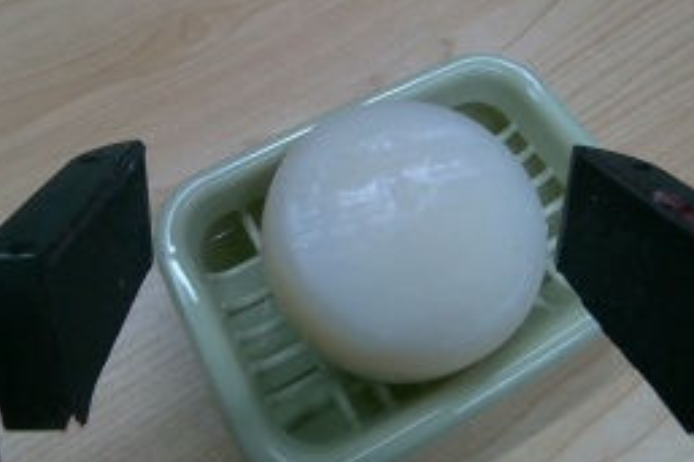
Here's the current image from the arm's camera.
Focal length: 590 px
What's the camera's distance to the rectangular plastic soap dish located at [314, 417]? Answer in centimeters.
Roughly 14 cm from the viewpoint.
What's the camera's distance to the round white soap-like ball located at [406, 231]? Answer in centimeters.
Roughly 13 cm from the viewpoint.
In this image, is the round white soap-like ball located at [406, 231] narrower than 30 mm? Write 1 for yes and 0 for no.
0
